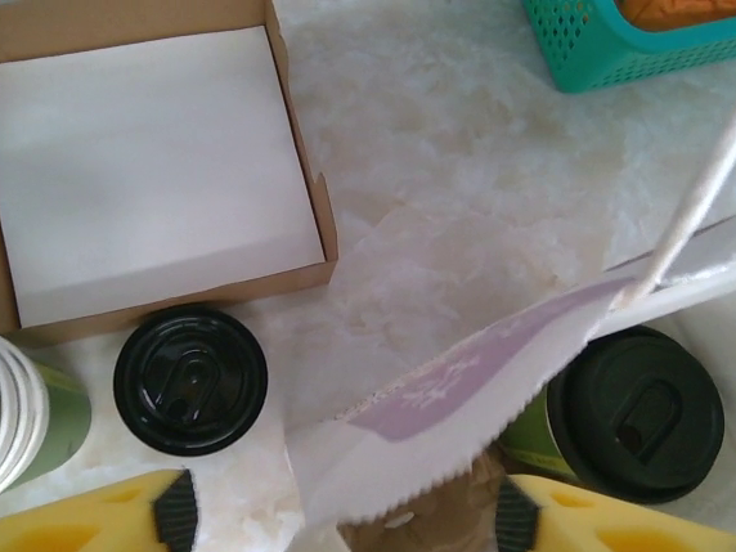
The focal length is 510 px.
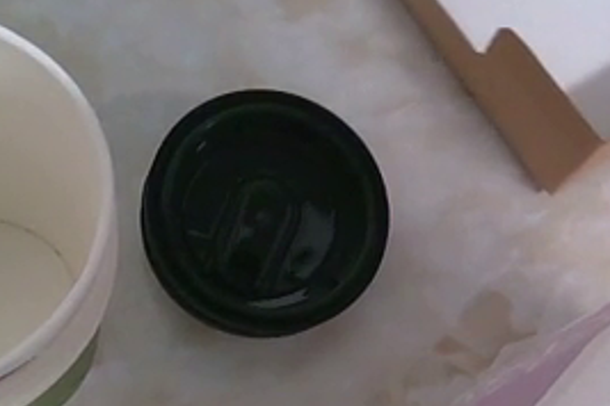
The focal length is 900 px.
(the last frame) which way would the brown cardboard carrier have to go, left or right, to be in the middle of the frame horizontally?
Left.

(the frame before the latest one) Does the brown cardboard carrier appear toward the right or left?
Left.

